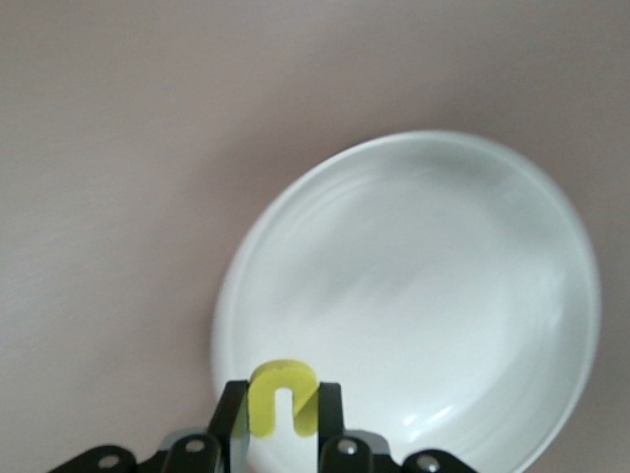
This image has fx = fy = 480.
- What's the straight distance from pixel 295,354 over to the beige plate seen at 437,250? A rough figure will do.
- 0.09 meters
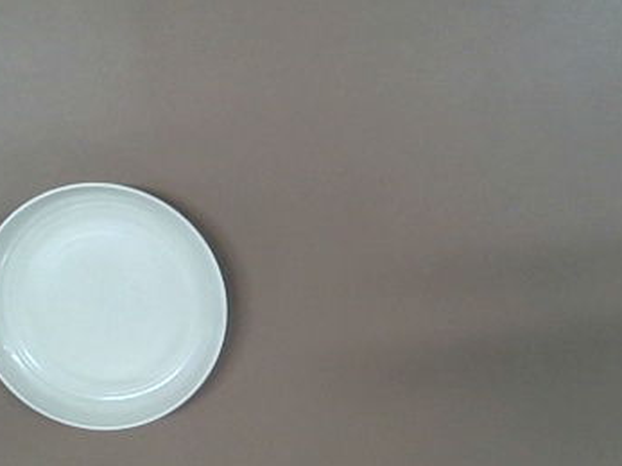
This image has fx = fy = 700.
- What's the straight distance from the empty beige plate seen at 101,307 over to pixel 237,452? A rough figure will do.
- 0.17 meters
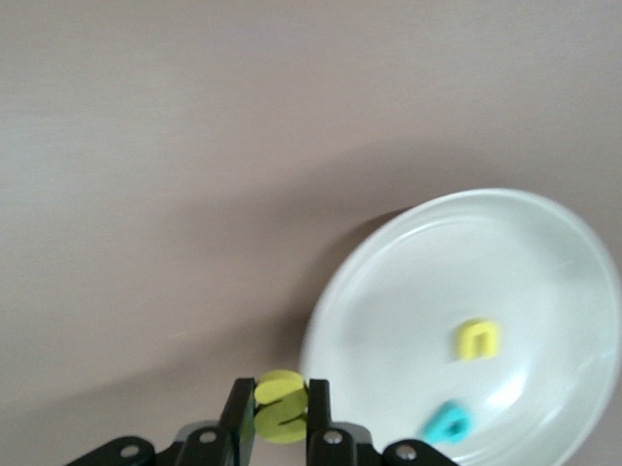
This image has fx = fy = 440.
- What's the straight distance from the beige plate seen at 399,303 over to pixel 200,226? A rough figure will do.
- 0.12 meters
